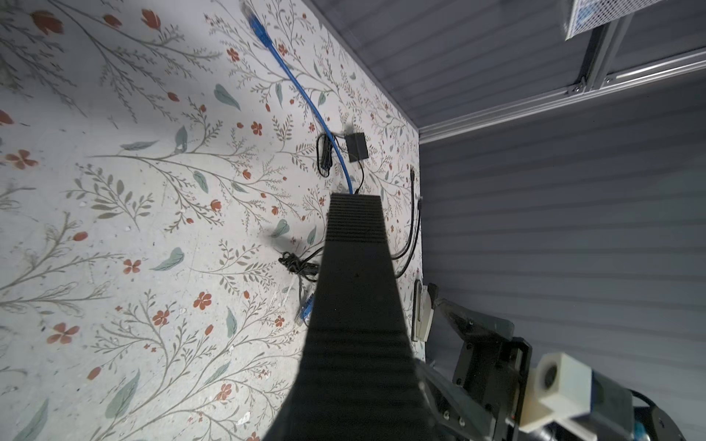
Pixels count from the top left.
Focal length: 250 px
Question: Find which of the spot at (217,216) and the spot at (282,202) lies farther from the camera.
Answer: the spot at (282,202)

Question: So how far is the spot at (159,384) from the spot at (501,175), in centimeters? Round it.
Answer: approximately 87 cm

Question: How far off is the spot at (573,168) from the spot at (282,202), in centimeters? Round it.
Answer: approximately 77 cm

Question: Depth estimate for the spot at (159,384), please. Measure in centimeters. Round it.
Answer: approximately 22 cm

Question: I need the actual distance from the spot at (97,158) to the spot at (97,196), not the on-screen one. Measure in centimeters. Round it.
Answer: approximately 3 cm

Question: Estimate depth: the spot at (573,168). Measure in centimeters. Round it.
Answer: approximately 66 cm

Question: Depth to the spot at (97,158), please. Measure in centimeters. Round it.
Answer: approximately 20 cm

